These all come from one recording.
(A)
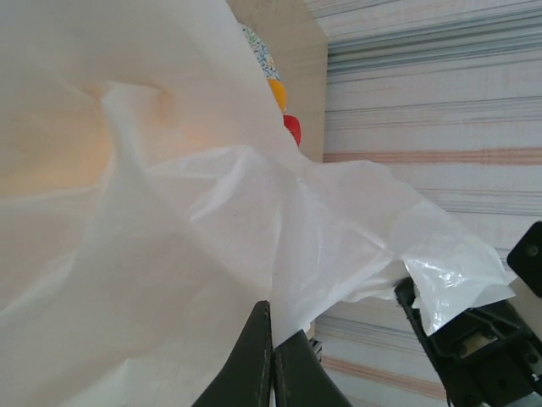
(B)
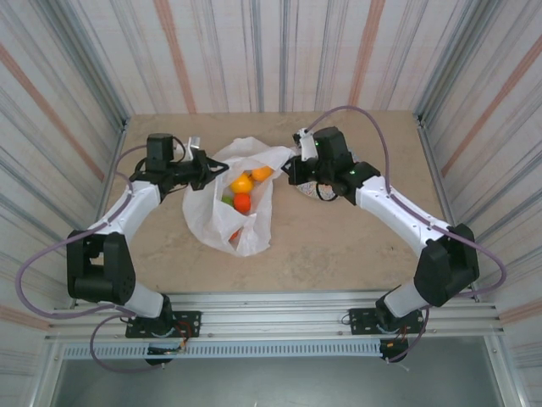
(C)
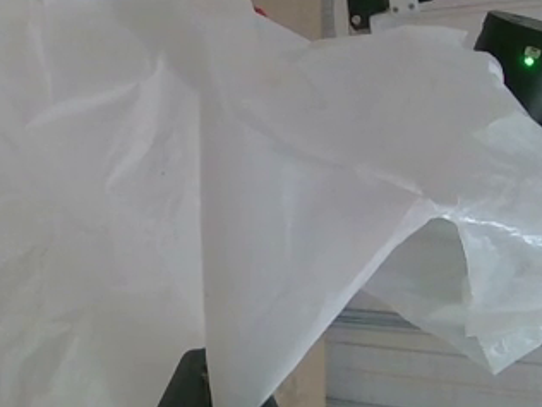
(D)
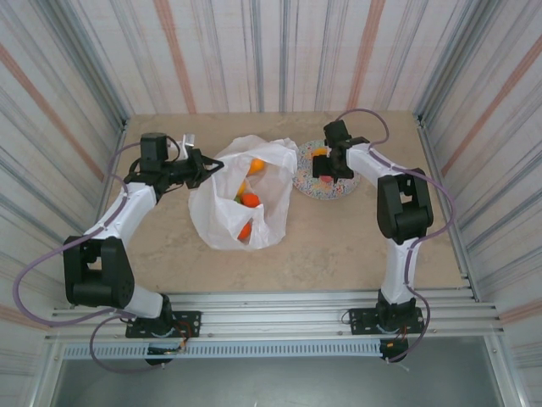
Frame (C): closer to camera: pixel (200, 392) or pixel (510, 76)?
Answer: Pixel (200, 392)
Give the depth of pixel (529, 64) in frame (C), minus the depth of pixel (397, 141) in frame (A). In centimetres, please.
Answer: -41.7 cm
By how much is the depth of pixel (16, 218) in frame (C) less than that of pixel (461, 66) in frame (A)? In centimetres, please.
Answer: 40.7 cm
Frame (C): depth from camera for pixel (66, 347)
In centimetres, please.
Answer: 31.1 cm
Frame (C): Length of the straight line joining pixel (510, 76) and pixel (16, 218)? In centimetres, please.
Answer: 25.4 cm
